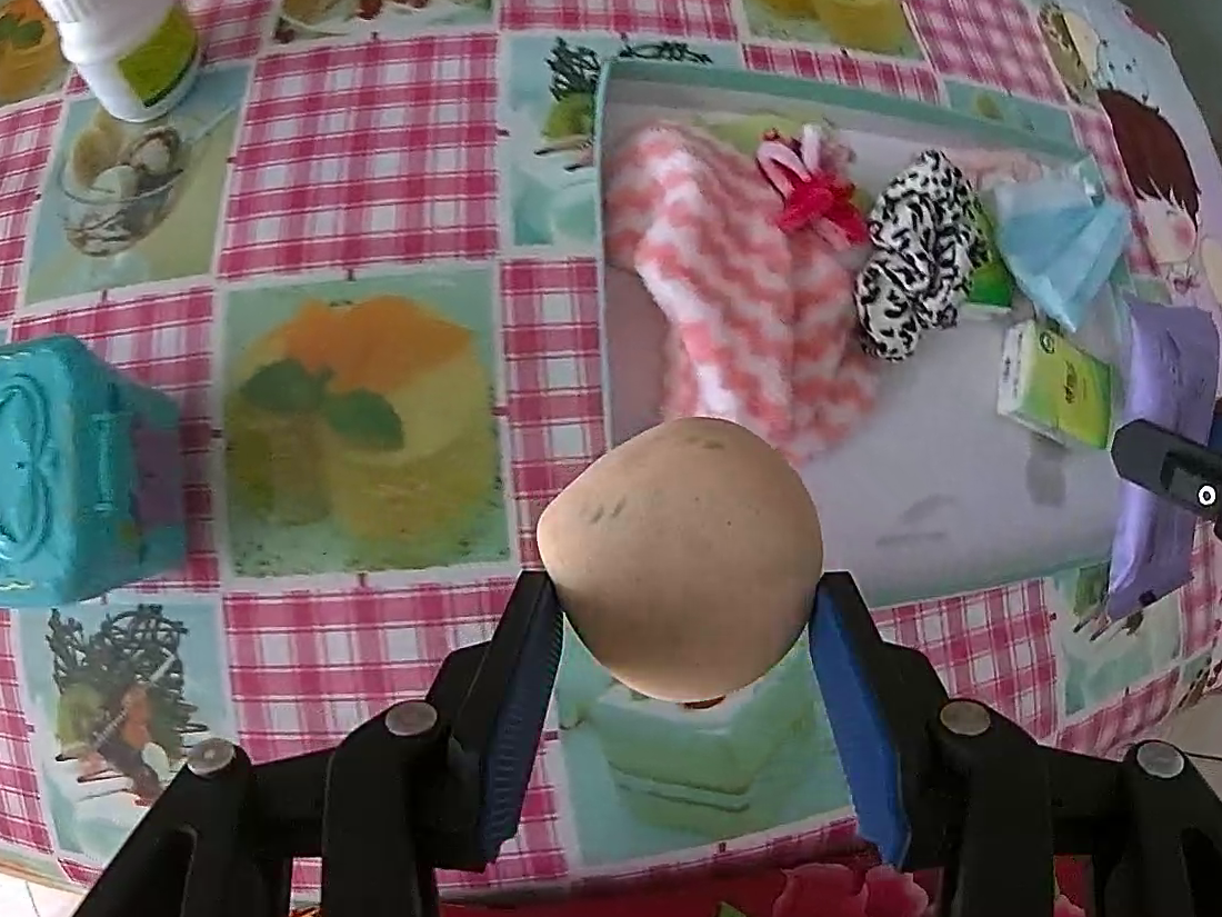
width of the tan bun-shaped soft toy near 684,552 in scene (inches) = 2
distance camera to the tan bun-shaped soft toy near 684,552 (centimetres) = 10
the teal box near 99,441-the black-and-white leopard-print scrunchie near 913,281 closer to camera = teal box
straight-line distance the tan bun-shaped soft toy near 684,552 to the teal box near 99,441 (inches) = 7
